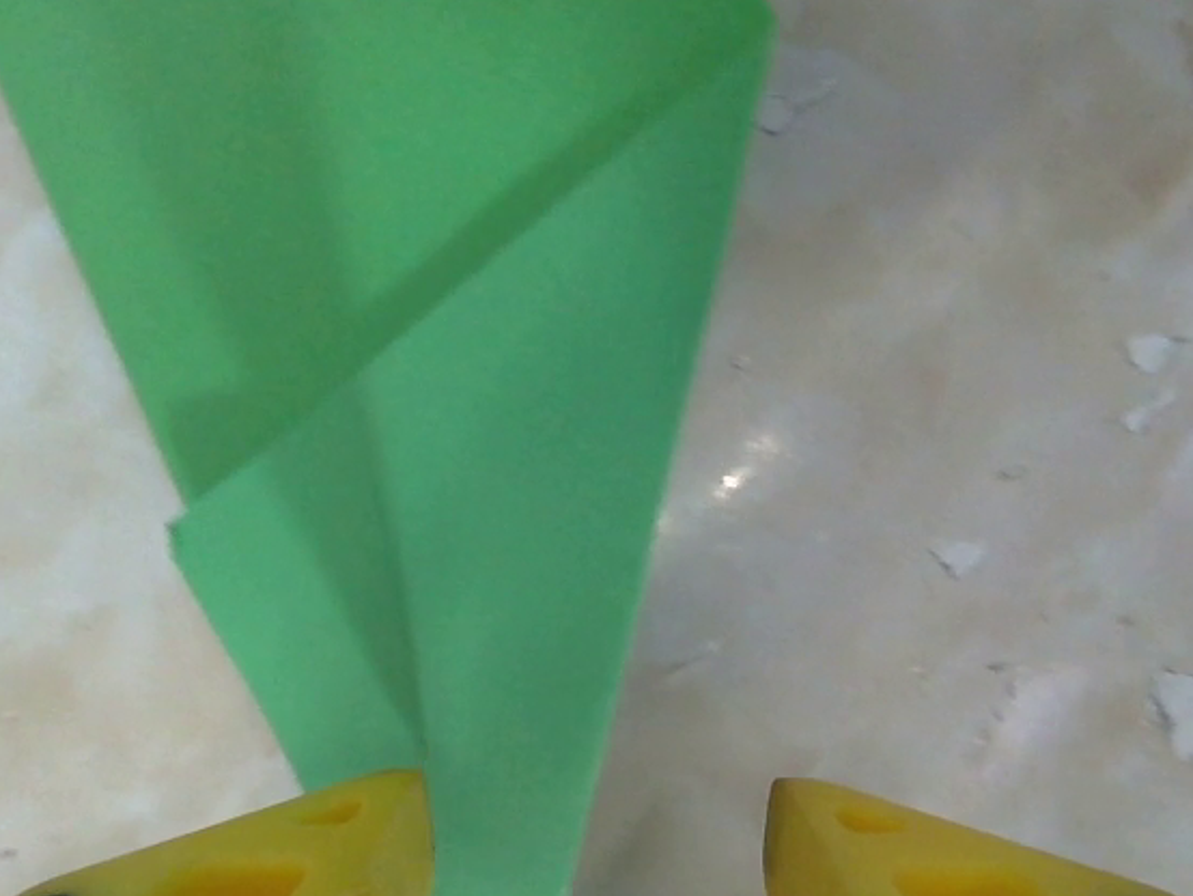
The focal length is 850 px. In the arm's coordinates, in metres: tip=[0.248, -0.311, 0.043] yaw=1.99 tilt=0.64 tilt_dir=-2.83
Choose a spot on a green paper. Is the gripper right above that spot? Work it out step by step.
Green paper: at (395, 233)
Spot straight below the gripper: (584, 784)
Gap right in the image ≈ -0.031 m
Gap up in the image ≈ 0.083 m
Image right, in the arm's axes = (cos(yaw), sin(yaw)) = (cos(1.99), sin(1.99)) = (-0.407, 0.913)
Image up, in the arm's axes = (-sin(yaw), cos(yaw)) = (-0.913, -0.407)
Move = gap right * image right + gap up * image up = -0.031 * (-0.407, 0.913) + 0.083 * (-0.913, -0.407) = (-0.063, -0.062) m
Goal = tip + move = (0.248, -0.311) + (-0.063, -0.062) = (0.185, -0.373) m
Length of the move = sqrt((-0.063)^2 + (-0.062)^2) = 0.088 m
Lined up (within 0.02 m)? 0.088 >= 0.02, so no
